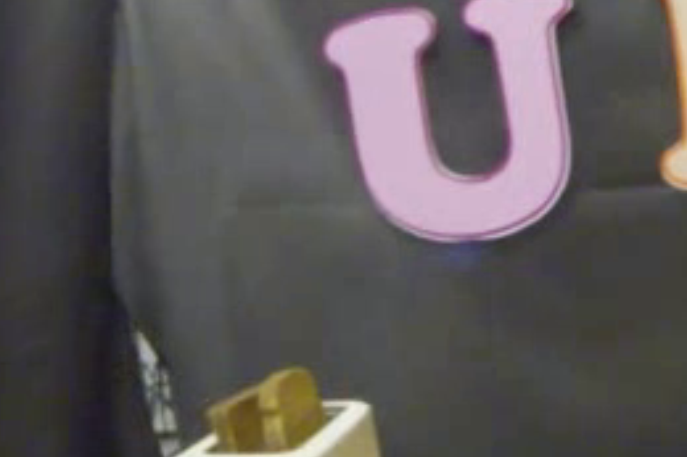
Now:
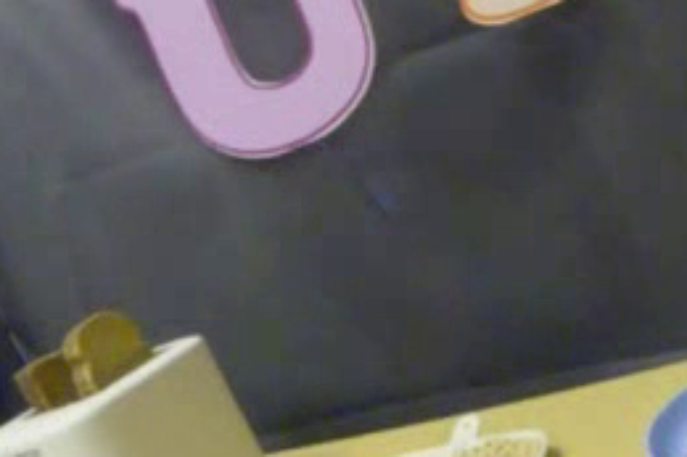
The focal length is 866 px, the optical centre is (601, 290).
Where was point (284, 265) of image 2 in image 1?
[428, 340]
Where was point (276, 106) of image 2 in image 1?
[459, 198]
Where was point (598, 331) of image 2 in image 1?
out of view
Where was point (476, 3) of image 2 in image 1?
[675, 166]
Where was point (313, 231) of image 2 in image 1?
[465, 319]
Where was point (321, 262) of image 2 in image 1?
[464, 348]
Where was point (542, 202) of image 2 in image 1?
[682, 346]
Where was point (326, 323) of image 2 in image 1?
[452, 400]
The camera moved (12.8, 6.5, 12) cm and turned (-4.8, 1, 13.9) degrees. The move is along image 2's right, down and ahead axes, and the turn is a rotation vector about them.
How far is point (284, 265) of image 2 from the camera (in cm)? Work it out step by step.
Same point in image 1: (428, 340)
Lens distortion: too large to triangulate
Depth by eye ≈ 86.9 cm
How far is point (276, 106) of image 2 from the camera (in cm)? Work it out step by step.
Same point in image 1: (459, 198)
Lens distortion: too large to triangulate
Depth by eye ≈ 82.6 cm
